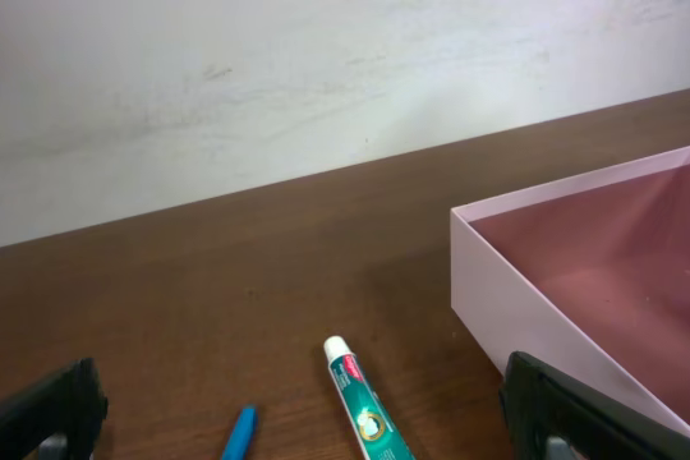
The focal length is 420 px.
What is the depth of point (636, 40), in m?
0.578
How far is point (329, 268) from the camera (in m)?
0.413
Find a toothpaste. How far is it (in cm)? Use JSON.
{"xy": [364, 417], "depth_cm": 24.7}
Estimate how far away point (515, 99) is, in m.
0.598
